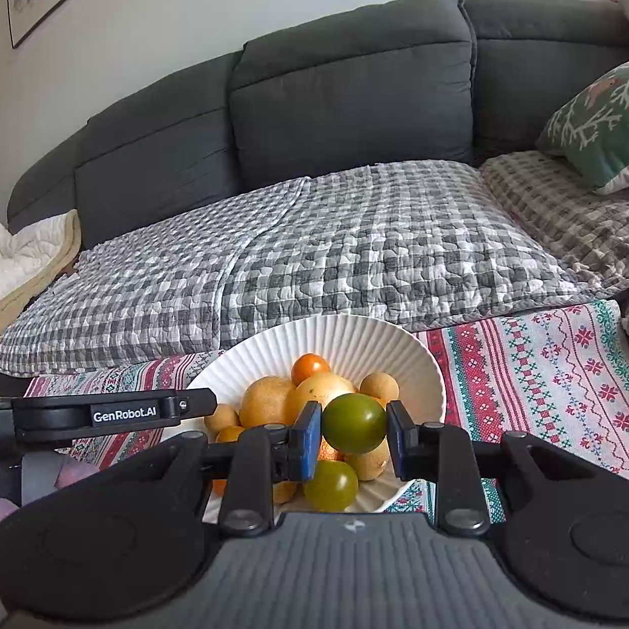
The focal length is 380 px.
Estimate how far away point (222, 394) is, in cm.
30.4
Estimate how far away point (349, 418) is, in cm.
12.9
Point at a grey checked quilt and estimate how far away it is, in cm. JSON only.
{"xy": [430, 242], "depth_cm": 37.7}
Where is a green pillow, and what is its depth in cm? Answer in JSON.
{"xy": [615, 151], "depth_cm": 32.0}
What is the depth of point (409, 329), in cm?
33.9
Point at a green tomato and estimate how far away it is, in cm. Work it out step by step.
Pixel: (354, 420)
Edges: (353, 393), (353, 454)
Apparent size = 454 - 393 = 61 px
Real size ≈ 2.2 cm
Depth = focal length * real size / apparent size = 380 * 2.2 / 61 = 13.7 cm
